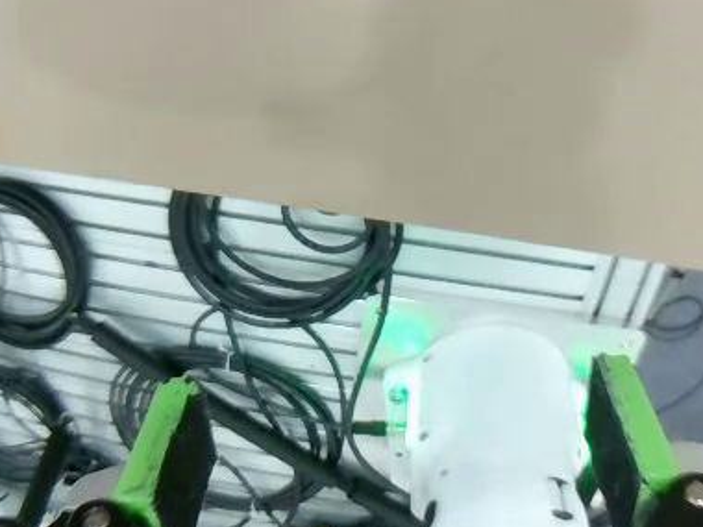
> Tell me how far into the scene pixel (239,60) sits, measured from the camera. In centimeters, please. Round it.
31 centimetres or so.
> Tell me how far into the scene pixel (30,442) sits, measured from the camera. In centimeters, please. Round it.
70 centimetres or so.
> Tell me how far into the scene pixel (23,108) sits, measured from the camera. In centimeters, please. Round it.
34 centimetres or so.
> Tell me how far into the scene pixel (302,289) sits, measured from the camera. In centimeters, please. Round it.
55 centimetres or so.
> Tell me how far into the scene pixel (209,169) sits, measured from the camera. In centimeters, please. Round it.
34 centimetres or so.
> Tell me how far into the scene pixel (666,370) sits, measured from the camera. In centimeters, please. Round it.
150 centimetres or so.
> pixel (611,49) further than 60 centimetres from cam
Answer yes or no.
no
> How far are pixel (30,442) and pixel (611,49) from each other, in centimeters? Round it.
It comes to 71 centimetres.
